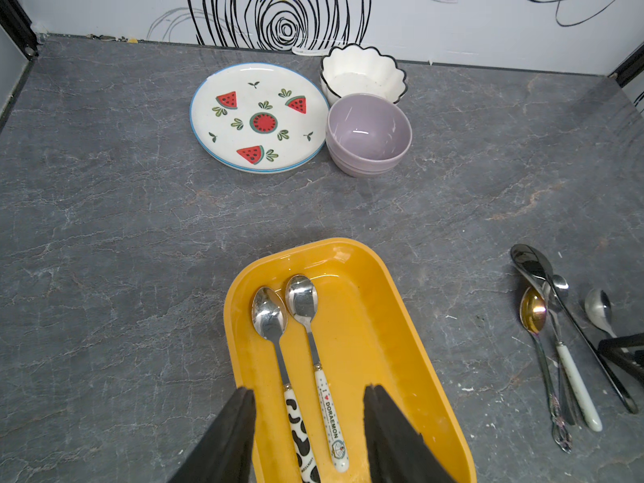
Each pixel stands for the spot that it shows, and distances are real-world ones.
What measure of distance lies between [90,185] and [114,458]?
0.958 ft

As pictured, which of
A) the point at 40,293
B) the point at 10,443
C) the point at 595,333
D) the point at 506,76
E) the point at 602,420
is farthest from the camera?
the point at 506,76

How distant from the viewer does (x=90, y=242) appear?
0.997ft

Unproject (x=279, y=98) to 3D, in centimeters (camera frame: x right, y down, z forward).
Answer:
(-7.0, -21.7, 43.5)

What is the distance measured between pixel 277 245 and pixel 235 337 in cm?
12.9

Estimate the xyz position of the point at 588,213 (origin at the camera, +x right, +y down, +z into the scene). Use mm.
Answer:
(420, -41, 450)

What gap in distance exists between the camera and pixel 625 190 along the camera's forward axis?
1.593 feet

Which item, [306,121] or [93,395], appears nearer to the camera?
[93,395]

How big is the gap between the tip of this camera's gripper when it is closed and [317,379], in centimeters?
19.8

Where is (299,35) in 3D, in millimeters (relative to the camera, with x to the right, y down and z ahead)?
(-44, -365, 513)

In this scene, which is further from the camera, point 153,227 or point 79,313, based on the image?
point 153,227

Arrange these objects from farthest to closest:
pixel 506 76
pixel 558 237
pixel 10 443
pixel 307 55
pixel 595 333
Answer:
pixel 506 76 > pixel 307 55 > pixel 558 237 > pixel 595 333 > pixel 10 443

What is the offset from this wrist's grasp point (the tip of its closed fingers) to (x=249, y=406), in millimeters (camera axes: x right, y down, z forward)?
(-18, -2, -10)

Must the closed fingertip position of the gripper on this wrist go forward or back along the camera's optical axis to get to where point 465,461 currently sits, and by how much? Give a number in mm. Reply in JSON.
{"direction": "forward", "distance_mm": 125}

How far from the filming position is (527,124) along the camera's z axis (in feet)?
1.699

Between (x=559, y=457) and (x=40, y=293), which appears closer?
(x=40, y=293)

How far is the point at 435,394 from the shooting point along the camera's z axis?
241mm

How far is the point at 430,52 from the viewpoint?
56.8 centimetres

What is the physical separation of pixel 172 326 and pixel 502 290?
0.408 m

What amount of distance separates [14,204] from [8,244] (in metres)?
0.050

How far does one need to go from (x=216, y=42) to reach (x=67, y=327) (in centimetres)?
49.8

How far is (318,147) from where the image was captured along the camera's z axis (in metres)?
0.391

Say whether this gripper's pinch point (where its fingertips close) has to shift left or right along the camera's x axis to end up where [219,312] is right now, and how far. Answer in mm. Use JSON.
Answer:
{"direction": "left", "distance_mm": 111}

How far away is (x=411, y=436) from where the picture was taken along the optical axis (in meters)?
0.069

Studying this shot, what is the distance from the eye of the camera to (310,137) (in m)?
0.411

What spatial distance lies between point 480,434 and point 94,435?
1.256 ft

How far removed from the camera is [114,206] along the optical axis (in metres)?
0.327
